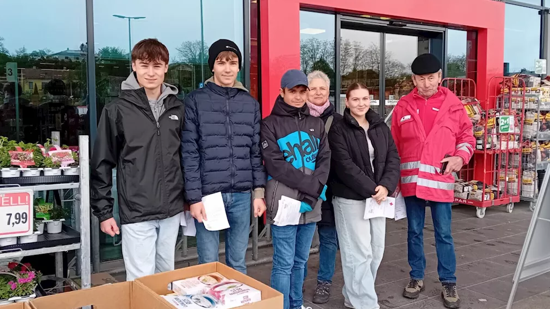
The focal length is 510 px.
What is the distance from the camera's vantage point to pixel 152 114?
2793 mm

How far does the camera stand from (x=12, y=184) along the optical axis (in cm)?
271

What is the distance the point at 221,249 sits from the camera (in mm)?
4986

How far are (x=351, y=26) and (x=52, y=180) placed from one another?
4.33 meters

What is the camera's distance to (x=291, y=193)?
3016mm

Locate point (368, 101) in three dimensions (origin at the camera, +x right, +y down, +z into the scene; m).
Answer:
(0.60, -0.34, 3.27)

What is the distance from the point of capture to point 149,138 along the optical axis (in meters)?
2.75

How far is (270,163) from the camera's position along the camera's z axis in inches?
118

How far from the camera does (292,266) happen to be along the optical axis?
126 inches

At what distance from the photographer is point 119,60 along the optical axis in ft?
14.6

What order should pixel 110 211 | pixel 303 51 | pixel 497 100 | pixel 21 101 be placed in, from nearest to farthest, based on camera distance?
pixel 110 211 → pixel 21 101 → pixel 303 51 → pixel 497 100

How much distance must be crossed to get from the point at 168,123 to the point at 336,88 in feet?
10.9

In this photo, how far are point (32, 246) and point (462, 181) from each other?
5.75 m

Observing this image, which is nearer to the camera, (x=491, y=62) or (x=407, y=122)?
(x=407, y=122)

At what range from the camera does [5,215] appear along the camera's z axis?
8.61 ft

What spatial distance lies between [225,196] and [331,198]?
90 cm

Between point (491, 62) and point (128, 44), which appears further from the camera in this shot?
point (491, 62)

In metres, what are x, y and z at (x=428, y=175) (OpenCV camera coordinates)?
(1.08, 0.15, 3.59)

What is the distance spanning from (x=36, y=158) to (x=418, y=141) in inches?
98.3

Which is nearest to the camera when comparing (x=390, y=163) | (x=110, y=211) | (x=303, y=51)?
(x=110, y=211)

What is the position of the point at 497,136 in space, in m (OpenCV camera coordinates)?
(2.97, -0.24, 6.78)

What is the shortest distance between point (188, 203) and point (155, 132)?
458 mm

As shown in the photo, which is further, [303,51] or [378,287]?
[303,51]
